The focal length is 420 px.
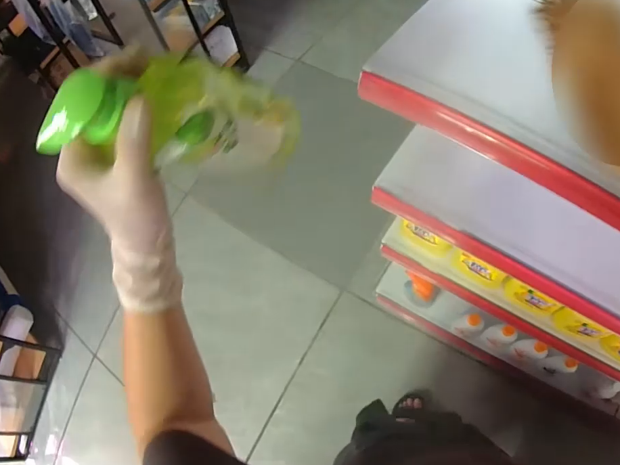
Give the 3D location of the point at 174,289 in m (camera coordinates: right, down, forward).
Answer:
(-0.108, 0.042, 0.313)

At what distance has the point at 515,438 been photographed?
48.42 inches

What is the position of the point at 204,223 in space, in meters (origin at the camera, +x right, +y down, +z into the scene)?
(-0.416, -0.037, 1.585)

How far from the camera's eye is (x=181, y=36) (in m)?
1.419

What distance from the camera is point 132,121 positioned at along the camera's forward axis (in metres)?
0.200

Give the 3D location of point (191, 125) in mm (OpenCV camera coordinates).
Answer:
(-72, -61, 231)

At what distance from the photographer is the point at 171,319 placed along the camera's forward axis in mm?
311

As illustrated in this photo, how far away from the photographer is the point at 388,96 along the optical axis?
0.458 m

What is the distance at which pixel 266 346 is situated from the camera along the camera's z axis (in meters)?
1.363

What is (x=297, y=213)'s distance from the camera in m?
1.552

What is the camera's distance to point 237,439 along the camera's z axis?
4.195ft

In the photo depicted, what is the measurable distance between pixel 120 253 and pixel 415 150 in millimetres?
578

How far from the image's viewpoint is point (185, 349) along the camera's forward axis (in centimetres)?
33.5
